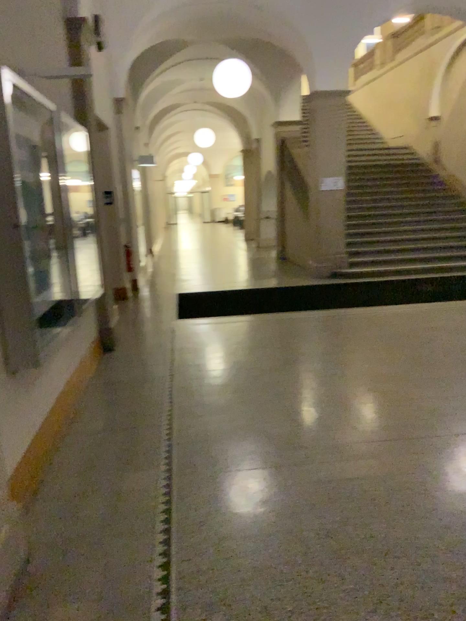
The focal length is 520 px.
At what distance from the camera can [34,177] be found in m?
2.75

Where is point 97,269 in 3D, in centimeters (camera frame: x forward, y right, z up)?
(468, -122, 31)

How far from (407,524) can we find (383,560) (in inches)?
12.1

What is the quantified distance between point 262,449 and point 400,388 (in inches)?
58.2

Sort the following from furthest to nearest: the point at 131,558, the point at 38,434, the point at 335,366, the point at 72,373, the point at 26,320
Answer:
the point at 335,366 → the point at 72,373 → the point at 38,434 → the point at 26,320 → the point at 131,558

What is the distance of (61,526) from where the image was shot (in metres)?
2.52

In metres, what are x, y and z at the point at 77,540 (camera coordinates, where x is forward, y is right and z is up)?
(2.40, -0.71, -1.10)

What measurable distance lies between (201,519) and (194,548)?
207 mm

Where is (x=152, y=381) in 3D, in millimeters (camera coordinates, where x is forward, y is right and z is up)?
(4465, -682, -666)

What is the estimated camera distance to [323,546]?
2.30 metres

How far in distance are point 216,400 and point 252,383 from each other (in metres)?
0.45

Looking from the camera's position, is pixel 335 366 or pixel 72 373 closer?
pixel 72 373

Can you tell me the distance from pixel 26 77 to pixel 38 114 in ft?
0.83

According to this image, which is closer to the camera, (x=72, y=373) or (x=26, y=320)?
(x=26, y=320)

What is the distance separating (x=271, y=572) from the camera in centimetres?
215

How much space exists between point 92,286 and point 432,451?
2.73m

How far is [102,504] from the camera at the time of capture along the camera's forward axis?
8.79ft

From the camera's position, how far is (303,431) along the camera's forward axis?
11.2ft

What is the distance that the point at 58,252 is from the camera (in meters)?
3.28

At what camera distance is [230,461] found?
3.07 metres

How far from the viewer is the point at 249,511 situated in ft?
8.41

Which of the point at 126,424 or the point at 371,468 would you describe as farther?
the point at 126,424

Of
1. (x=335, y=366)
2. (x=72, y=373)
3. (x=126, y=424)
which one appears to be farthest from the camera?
(x=335, y=366)
